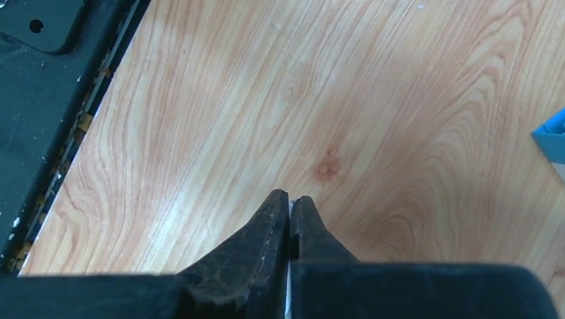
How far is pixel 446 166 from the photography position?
0.702ft

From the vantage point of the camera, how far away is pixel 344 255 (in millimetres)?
89

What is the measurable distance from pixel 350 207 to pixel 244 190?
5.5 cm

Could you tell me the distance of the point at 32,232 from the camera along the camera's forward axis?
22.0 cm

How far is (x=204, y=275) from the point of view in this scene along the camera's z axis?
0.261 ft

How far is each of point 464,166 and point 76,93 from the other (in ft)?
0.66

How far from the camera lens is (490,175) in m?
0.21

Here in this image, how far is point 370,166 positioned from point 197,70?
0.327ft

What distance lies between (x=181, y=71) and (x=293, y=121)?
0.06 metres

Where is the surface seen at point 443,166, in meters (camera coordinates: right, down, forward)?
(0.084, 0.004, 0.214)

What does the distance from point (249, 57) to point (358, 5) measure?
0.06 m

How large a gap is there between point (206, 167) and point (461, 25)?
148 millimetres

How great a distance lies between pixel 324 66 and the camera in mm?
209

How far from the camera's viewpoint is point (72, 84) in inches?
8.29

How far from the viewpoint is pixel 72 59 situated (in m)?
0.21

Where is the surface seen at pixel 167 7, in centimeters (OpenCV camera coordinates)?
(-5.6, -7.5, 20.7)

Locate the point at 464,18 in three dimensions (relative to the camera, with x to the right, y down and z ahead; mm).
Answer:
(93, -72, 207)

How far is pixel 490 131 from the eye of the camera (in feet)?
0.70
